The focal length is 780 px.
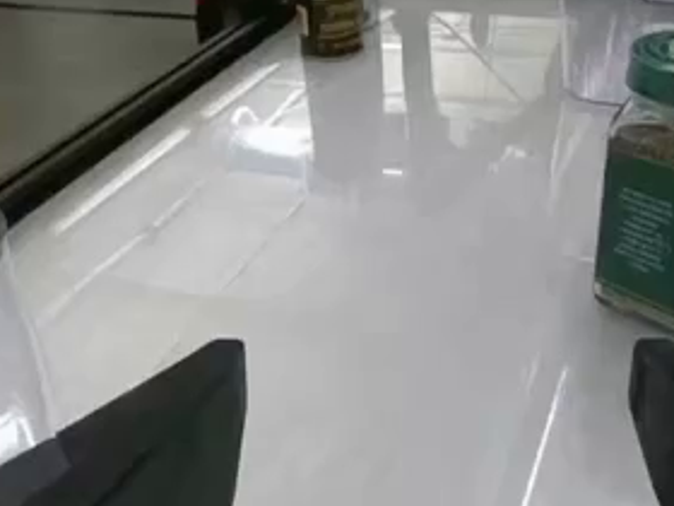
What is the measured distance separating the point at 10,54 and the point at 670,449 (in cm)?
356.8

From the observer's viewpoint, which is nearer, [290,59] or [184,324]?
[184,324]

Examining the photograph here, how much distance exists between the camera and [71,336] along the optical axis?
0.34 m

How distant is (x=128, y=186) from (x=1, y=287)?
0.10 metres

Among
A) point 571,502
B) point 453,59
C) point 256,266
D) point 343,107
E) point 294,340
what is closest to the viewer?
point 571,502

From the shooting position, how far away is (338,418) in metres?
0.28

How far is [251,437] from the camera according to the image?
0.28 m

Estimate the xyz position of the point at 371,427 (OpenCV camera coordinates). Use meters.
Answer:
(0.013, 0.062, 0.279)

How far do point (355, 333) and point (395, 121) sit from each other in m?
0.20

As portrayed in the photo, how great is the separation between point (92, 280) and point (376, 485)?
183mm

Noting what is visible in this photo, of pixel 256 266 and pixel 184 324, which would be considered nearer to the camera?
pixel 184 324

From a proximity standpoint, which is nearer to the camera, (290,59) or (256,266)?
(256,266)

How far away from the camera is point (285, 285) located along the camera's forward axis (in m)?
0.35

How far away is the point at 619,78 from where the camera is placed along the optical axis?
18.18 inches

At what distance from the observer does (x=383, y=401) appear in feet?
0.94

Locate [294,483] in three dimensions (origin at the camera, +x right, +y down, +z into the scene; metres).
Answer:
(-0.014, 0.076, 0.262)

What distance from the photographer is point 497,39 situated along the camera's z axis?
0.58 meters

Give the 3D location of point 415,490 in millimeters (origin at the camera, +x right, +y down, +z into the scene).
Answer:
(26, 77, 254)

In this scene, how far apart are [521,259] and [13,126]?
263.1 cm

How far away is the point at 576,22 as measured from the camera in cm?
45.6

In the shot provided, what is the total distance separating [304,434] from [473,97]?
0.30 meters

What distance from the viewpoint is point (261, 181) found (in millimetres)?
438

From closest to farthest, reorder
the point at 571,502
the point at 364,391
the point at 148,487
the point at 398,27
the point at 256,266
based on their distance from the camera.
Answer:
the point at 148,487, the point at 571,502, the point at 364,391, the point at 256,266, the point at 398,27
